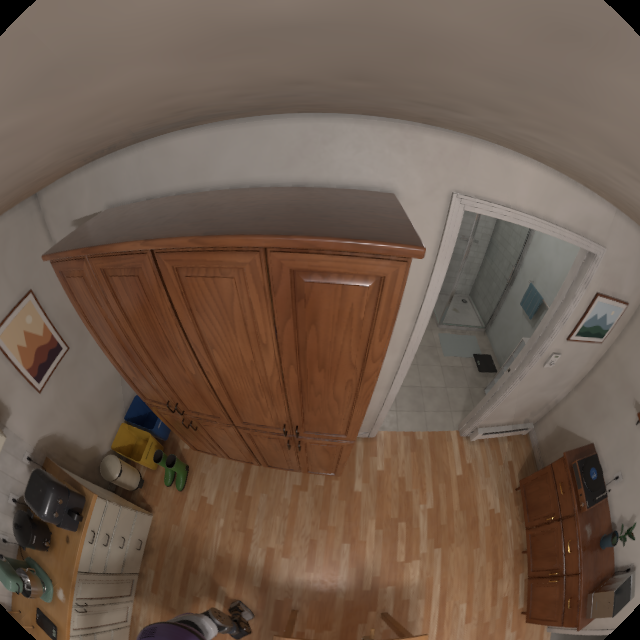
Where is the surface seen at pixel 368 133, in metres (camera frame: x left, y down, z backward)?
(-0.159, -0.610, -0.680)

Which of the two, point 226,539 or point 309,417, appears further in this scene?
point 226,539

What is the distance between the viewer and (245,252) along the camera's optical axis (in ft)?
1.828

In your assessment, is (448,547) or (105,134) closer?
(105,134)

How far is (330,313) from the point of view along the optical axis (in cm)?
65.7

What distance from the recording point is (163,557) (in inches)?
46.69

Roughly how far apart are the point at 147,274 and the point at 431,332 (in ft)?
10.685

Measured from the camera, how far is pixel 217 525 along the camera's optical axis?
1511mm

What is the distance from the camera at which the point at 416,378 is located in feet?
8.743

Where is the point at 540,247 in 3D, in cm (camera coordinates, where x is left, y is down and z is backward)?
(-240.0, -78.9, -200.3)

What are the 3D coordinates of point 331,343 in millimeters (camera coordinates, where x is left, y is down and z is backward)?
(-33, 67, -733)

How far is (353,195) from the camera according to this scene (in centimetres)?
75.0

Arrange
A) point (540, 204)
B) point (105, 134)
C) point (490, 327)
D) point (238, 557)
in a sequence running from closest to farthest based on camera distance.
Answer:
point (105, 134) < point (540, 204) < point (238, 557) < point (490, 327)

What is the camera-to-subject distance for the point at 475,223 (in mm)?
2224

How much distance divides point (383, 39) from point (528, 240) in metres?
3.287

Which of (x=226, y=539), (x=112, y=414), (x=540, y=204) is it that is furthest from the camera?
(x=112, y=414)

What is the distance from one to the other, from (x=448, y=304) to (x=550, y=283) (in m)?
1.335

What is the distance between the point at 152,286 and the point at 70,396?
5.525ft

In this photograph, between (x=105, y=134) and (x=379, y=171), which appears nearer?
(x=105, y=134)

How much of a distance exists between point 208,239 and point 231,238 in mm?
58

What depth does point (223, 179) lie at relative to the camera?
2.713 feet

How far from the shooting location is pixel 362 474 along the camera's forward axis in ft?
6.286

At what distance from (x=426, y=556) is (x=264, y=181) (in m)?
2.659
